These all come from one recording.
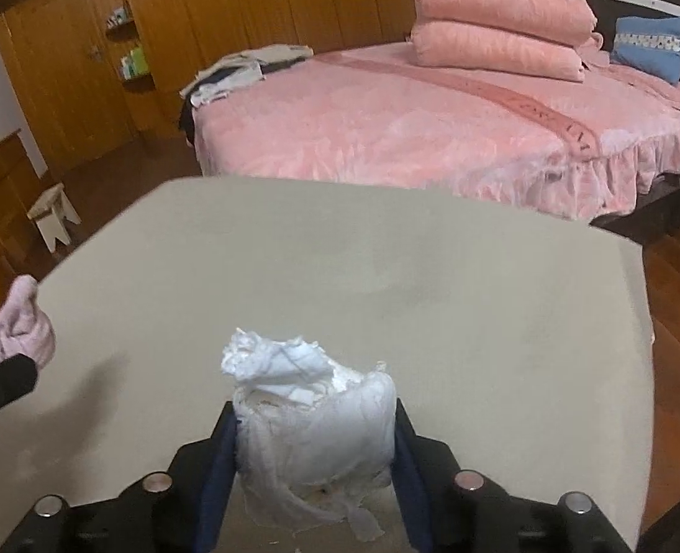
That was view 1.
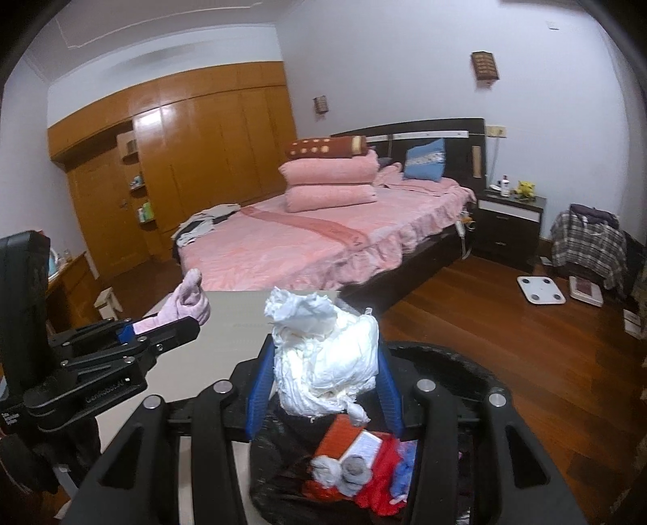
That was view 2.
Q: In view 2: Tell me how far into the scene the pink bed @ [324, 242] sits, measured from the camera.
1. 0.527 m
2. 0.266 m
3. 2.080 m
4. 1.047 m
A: 4
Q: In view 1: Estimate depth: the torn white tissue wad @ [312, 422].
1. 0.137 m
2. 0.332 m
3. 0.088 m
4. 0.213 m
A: 3
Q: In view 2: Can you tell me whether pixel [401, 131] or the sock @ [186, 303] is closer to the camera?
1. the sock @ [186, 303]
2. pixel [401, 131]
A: 1
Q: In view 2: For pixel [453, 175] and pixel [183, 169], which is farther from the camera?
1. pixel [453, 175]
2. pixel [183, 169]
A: 2
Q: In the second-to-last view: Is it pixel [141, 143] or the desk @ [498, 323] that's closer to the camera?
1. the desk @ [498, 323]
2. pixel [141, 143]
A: 1
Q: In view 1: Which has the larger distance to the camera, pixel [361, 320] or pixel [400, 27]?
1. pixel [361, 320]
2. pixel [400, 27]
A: 2
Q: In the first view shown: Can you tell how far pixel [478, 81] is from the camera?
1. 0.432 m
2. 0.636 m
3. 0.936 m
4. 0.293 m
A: 3
